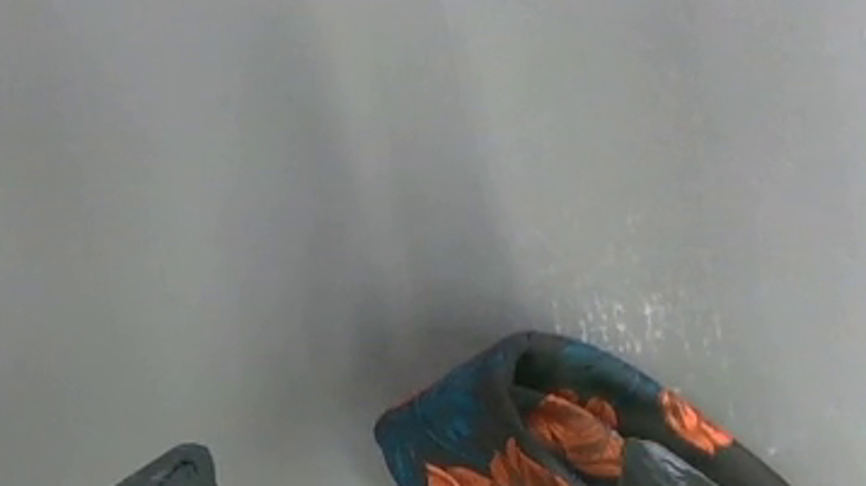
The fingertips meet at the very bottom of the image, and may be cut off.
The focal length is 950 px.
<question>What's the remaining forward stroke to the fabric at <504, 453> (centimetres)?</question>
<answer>~1.2cm.</answer>
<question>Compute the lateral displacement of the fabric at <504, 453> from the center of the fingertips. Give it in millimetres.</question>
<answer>Right: 16mm.</answer>
